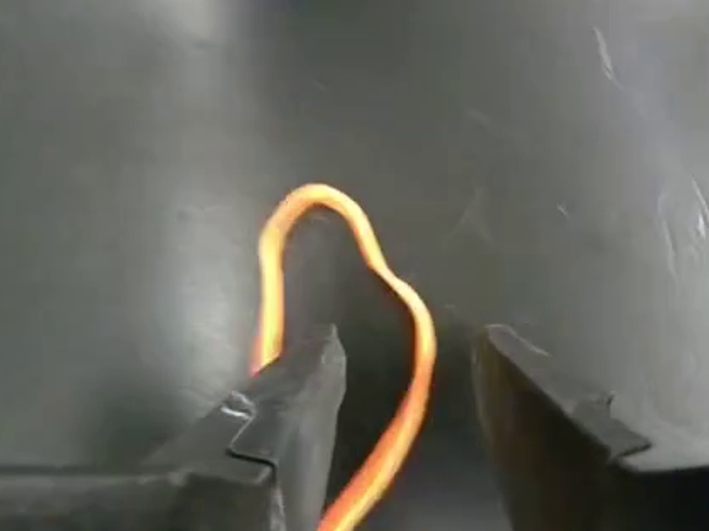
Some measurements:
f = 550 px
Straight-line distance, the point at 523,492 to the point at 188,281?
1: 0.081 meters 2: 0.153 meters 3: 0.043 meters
1
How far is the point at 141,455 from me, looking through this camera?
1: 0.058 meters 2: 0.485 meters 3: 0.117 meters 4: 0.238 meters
3
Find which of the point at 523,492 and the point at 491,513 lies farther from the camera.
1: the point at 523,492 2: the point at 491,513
2
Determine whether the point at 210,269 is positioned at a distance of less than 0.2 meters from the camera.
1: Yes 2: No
1
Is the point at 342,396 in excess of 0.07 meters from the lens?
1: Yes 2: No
1
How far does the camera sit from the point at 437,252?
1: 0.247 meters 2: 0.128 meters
2
